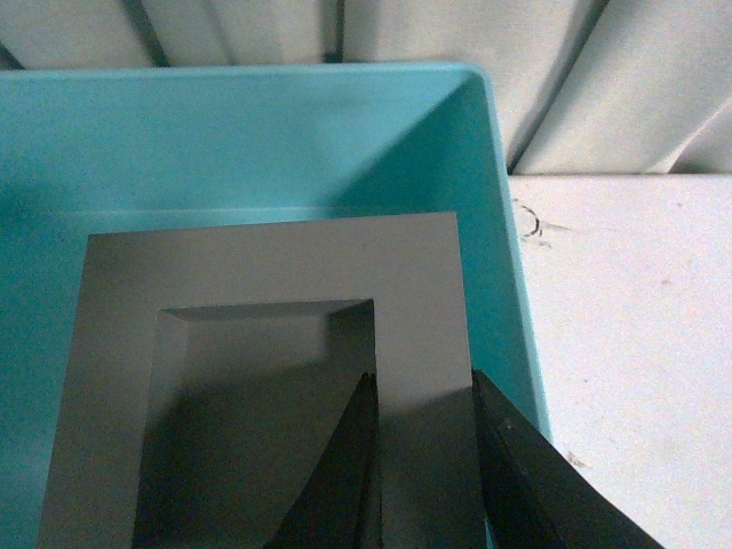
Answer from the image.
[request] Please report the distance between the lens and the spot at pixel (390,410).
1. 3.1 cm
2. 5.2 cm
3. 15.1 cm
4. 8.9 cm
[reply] 4.
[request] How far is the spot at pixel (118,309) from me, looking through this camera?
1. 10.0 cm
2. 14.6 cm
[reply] 1.
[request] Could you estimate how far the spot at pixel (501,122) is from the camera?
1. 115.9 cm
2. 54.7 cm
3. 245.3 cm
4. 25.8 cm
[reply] 4.
